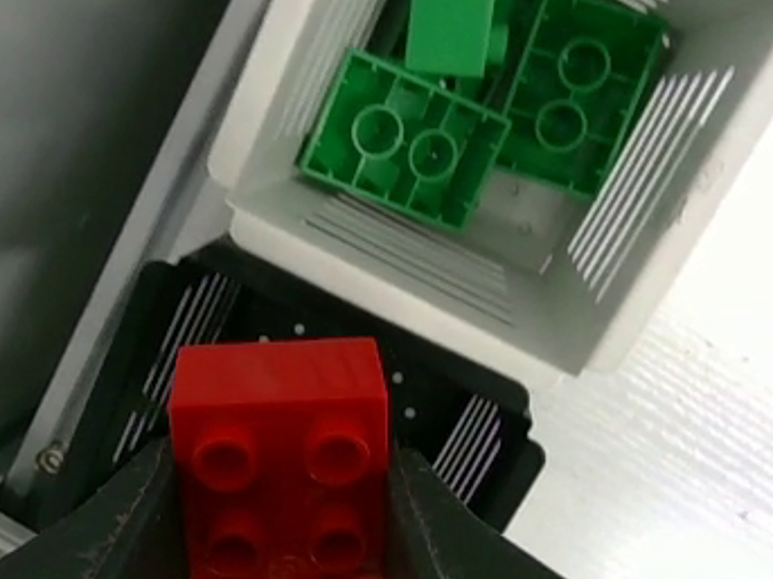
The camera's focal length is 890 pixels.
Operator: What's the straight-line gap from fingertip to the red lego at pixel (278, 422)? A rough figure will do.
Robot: 21 millimetres.
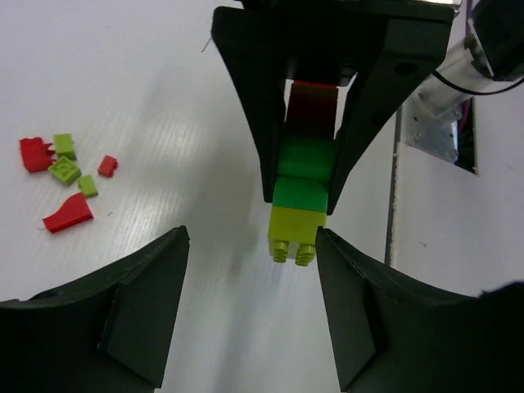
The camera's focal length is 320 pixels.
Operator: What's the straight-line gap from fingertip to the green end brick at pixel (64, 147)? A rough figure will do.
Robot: 194 millimetres.
